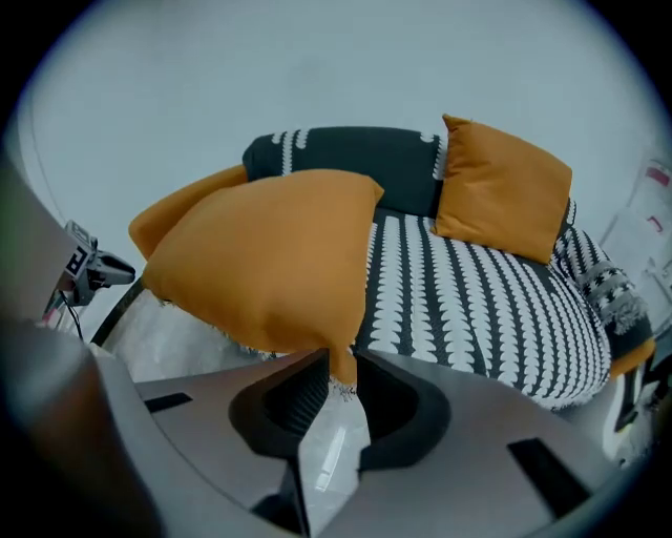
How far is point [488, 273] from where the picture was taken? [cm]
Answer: 28 centimeters
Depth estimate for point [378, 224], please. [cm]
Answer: 46 centimeters
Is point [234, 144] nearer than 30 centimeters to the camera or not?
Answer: No
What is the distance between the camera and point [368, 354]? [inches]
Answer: 4 inches
